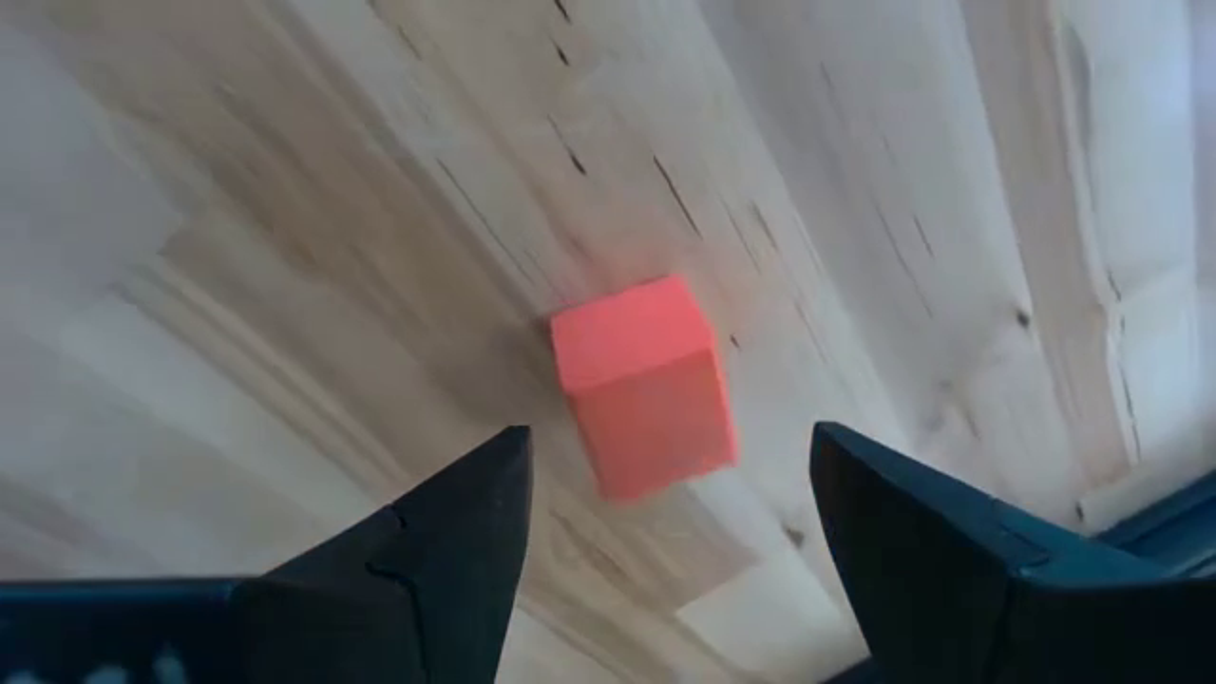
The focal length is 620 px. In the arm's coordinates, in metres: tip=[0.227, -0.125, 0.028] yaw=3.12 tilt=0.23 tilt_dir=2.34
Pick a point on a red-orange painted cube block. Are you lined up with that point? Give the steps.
Red-orange painted cube block: pixel (639, 369)
Spot straight below the gripper: (663, 404)
Offset right in the picture ≈ -0.004 m
Offset up in the picture ≈ 0.009 m
Picture right, in the arm's axes = (cos(yaw), sin(yaw)) = (cos(3.12), sin(3.12)) = (-1.000, 0.022)
Picture up, in the arm's axes = (-sin(yaw), cos(yaw)) = (-0.022, -1.000)
Move = offset right × picture right + offset up × picture up = -0.004 × (-1.000, 0.022) + 0.009 × (-0.022, -1.000) = (0.004, -0.009) m
Target = tip + move = (0.227, -0.125) + (0.004, -0.009) = (0.231, -0.134) m
Length of the move = √(0.004² + (-0.009)²) = 0.010 m
Lined up (within 0.02 m)? 0.010 < 0.02, so yes
